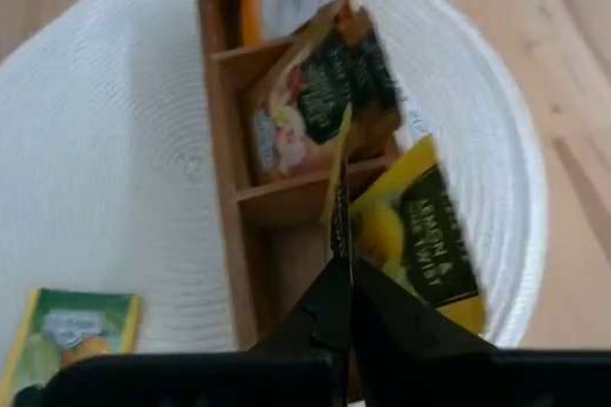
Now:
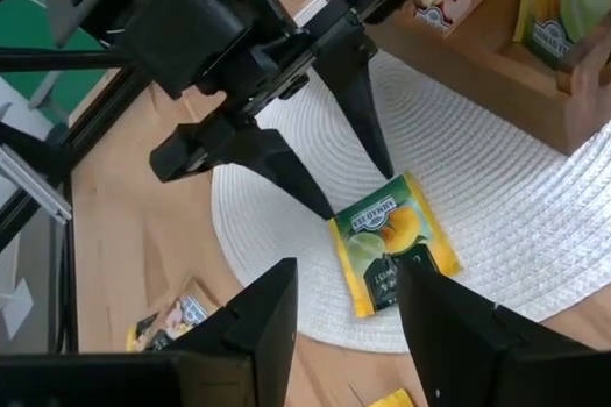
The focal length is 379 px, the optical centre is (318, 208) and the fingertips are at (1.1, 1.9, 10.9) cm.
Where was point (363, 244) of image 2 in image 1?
[37, 356]
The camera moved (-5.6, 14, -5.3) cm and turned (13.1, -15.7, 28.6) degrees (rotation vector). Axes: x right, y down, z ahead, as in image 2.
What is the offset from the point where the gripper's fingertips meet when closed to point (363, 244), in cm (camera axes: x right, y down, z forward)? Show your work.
In image 1: (37, 356)
Lens distortion: small
Without the rotation = (37, 356) rotated by (-13.1, 15.7, -28.6) degrees = (263, 538)
Shift in y = 538 - 244 = 294 px
Pixels from centre = 538 - 208 = 330 px
Depth = (focal length * move down - pixels from centre * move ahead) / shift = (379 * 14 - 330 * (-5.3)) / 294 = (5306 - (-1749)) / 294 = 7055 / 294 = 24.0 cm
Right of the camera = (x - centre x) * depth / focal length = (363 - 318) * 24.0 / 379 = 2.8 cm
Down from the camera = (y - centre y) * depth / focal length = (244 - 208) * 24.0 / 379 = 2.3 cm
Offset = (right, down, depth) - fingertips = (2.8, 2.3, 24.0) - (1.1, 1.9, 10.9) = (1.7, 0.4, 13.1) cm
Between the fingers? no
